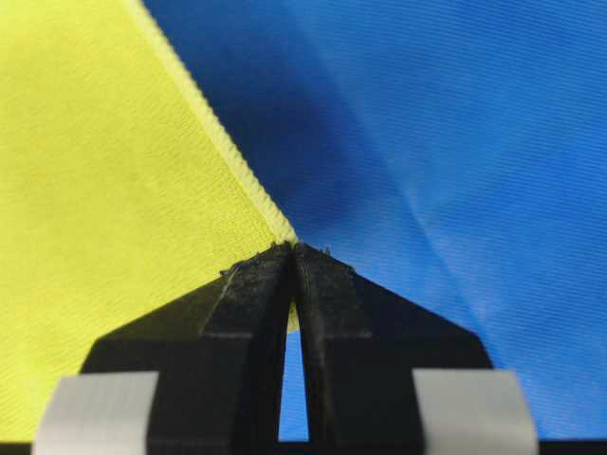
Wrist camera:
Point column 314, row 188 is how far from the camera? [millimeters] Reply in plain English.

About 205 mm.

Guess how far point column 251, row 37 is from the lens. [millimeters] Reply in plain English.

It's roughly 202 mm from the lens.

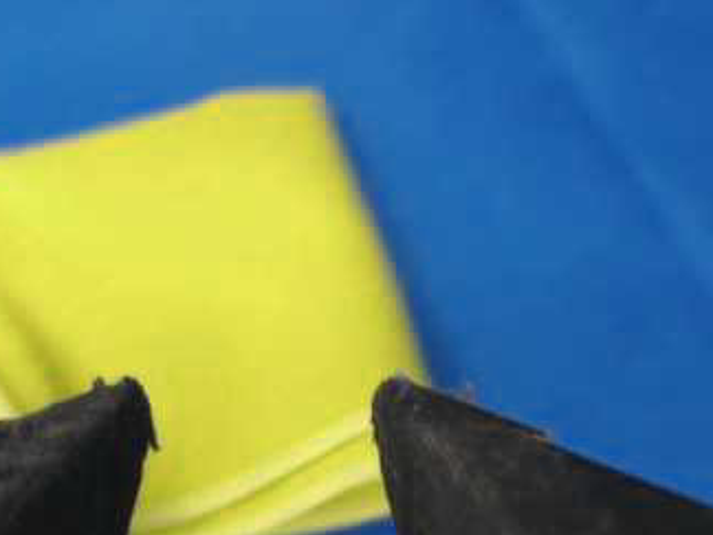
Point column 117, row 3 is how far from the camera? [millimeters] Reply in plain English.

About 502 mm.

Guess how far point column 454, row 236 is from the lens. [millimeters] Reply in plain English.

It's roughly 432 mm from the lens.

